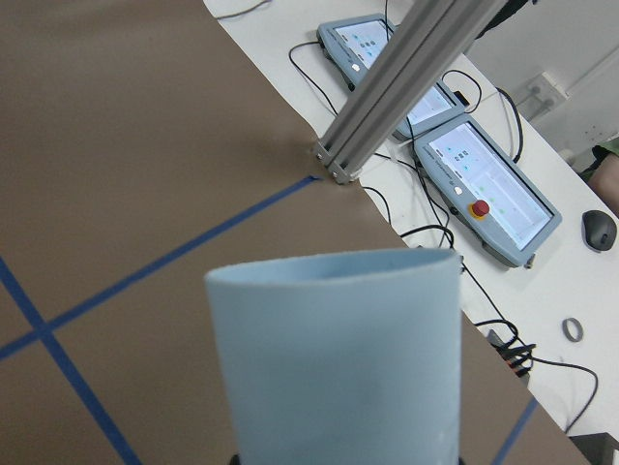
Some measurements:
**Question:** Which is further into the scene, pixel (547, 194) or pixel (90, 245)? Answer in JSON.
**Answer:** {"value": "pixel (547, 194)"}

**Question:** Which is further into the scene, pixel (574, 373) or pixel (287, 341)? Answer in JSON.
**Answer:** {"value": "pixel (574, 373)"}

**Question:** Which is further into the scene, pixel (562, 213) or pixel (26, 77)? Answer in JSON.
**Answer:** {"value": "pixel (562, 213)"}

**Question:** What's the range from the camera to pixel (389, 232), in mm? Answer in JSON.
**Answer:** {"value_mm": 599}

